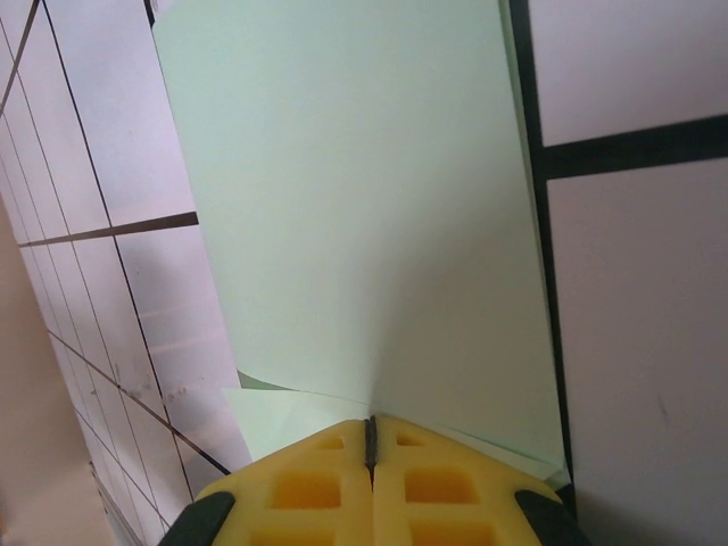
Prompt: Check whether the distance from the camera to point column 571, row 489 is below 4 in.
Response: Yes.

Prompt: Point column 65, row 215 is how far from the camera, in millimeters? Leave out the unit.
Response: 271

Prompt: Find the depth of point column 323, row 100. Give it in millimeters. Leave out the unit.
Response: 80

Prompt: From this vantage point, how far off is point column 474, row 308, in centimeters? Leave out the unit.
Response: 6.8

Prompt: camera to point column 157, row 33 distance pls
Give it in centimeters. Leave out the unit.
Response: 11.8

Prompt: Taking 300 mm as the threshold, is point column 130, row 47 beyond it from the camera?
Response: No.

